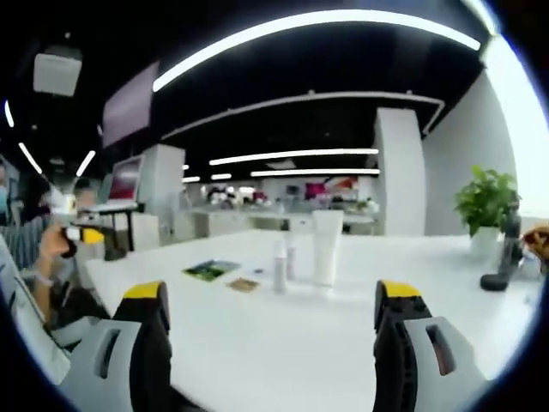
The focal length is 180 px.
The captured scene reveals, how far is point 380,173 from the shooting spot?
104.13 inches

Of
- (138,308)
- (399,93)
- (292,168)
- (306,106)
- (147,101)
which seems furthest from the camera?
(292,168)

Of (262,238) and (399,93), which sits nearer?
(262,238)

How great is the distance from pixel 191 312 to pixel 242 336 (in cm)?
11.2

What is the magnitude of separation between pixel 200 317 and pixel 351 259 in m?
0.540

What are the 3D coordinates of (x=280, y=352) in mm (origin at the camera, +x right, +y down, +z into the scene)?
(11, 201, 190)

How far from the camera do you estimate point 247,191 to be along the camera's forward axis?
536.7 centimetres

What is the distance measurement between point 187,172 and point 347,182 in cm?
484.2

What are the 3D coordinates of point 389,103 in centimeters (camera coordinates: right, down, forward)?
(189.9, -167.5, 219.8)

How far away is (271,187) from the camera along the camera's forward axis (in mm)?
5665

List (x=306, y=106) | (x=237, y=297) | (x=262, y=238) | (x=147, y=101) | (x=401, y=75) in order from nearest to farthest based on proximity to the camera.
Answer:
1. (x=237, y=297)
2. (x=147, y=101)
3. (x=262, y=238)
4. (x=401, y=75)
5. (x=306, y=106)

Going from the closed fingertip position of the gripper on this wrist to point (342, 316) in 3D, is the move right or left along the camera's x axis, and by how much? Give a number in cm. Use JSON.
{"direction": "right", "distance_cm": 11.5}

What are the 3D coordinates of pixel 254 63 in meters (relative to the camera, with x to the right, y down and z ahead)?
(-0.264, -1.987, 1.966)

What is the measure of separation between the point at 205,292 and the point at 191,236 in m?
3.745

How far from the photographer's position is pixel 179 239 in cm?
366.3

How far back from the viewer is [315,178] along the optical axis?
5.368 meters

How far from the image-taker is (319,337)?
218 mm

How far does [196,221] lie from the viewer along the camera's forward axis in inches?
144.90

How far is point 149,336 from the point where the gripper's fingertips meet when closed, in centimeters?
10.2

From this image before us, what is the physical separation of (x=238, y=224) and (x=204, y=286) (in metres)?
2.739

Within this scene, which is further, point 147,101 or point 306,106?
point 306,106

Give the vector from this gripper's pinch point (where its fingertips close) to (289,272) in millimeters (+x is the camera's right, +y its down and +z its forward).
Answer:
(32, 125, 339)

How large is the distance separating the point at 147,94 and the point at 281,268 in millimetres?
899

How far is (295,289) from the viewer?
397 mm

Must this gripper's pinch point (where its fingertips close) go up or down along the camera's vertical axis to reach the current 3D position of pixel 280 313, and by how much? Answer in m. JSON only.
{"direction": "down", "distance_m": 0.144}

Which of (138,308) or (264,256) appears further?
(264,256)

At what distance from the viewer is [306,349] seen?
0.633ft
